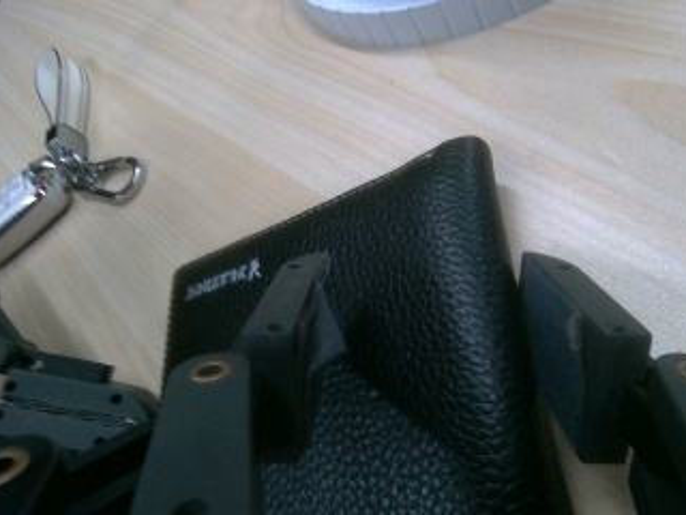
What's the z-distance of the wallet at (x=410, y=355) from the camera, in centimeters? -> 10.6
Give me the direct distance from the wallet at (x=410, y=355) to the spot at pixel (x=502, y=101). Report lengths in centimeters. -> 8.2
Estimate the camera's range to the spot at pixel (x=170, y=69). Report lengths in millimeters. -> 240
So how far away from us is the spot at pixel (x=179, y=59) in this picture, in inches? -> 9.5
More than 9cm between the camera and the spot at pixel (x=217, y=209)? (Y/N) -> Y
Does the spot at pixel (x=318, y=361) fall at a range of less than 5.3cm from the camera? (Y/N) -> N
